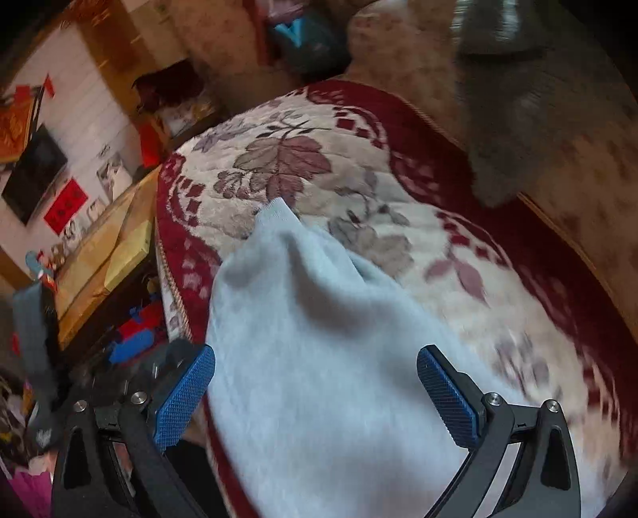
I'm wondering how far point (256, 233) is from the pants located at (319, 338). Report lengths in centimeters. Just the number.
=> 12
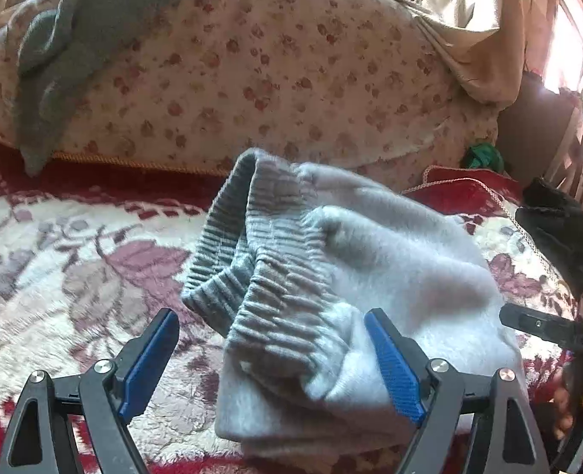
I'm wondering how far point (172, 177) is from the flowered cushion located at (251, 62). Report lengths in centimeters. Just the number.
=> 26
